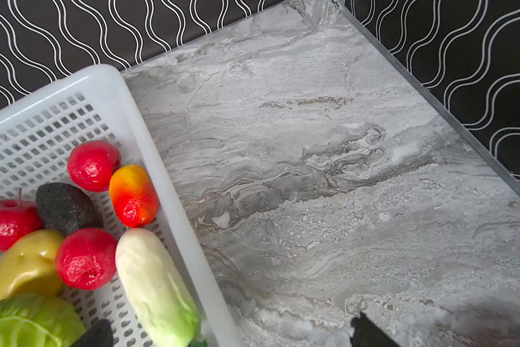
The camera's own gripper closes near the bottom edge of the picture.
Forward distance along the gripper's axis, fingertips to the basket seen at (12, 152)? (Unit: centimetres) 21.7 centimeters.
Give me the range from the camera to the pepper seen at (24, 271). (Unit: centimetres) 24.0 centimeters.
Relative to the hand, does the basket fall on the left or right? Left.
Relative to the hand, does the pepper seen at (24, 271) fall on the left or right? Left.
distance left right from fingers to the red toy round seen at (94, 157)? (Unit: centimetres) 15.7 centimeters left.
Estimate how much forward motion is left before the fingertips draw even with the red toy round seen at (94, 157). (Unit: centimetres) 21.0 centimeters.
